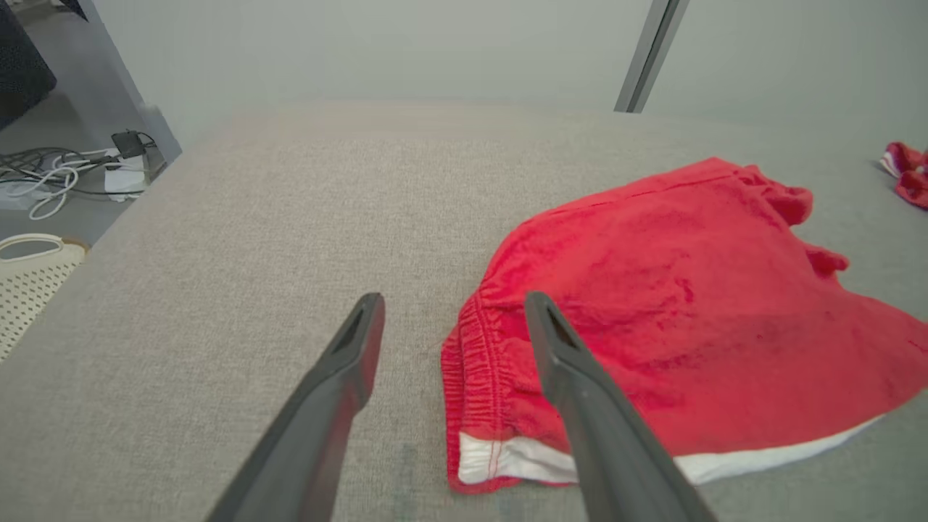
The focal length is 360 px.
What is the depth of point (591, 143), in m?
0.38
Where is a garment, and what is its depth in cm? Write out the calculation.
Location: (758, 359)
Edge pixels: (641, 180), (704, 480)
Size in the image = sqrt((704 - 641)^2 + (480 - 180)^2) = 307 px
Real size: about 17.7 cm
Distance from the camera = focal length * real size / size in the image = 360 * 17.7 / 307 = 20.8 cm
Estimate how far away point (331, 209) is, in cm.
28.9
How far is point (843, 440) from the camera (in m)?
0.18
